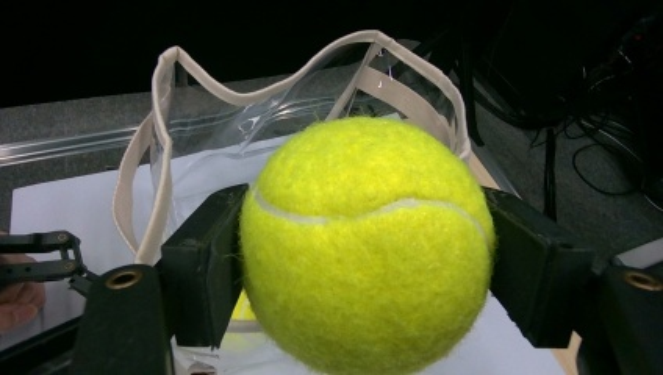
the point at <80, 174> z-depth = 46.3 in.
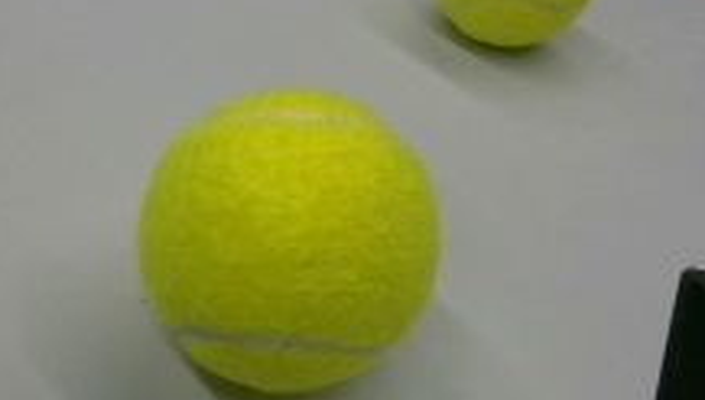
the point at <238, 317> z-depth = 5.0 in.
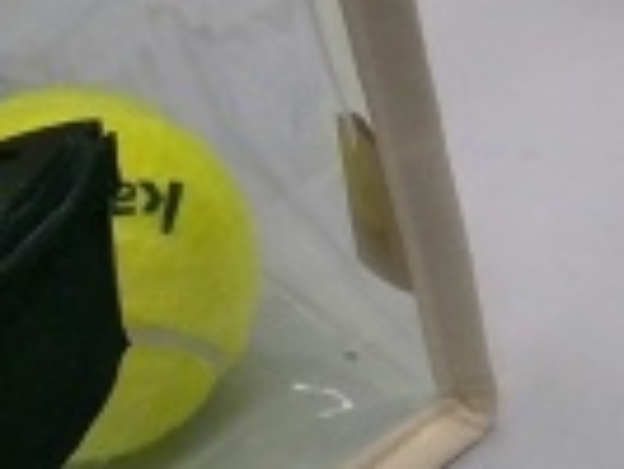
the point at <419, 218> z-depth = 6.7 in.
